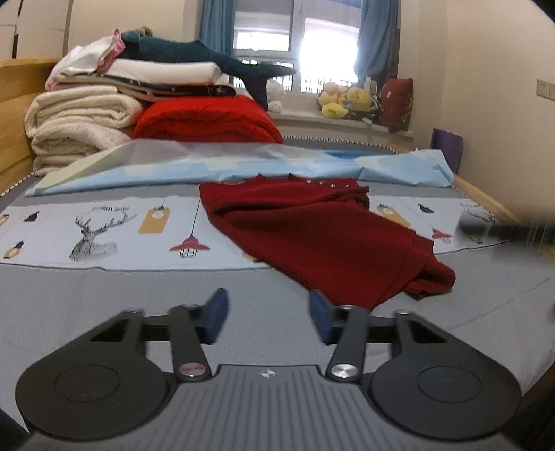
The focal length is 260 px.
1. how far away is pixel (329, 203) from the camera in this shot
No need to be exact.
~20 inches
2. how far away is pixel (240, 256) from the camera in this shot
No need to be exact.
~19 inches
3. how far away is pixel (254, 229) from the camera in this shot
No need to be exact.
~20 inches
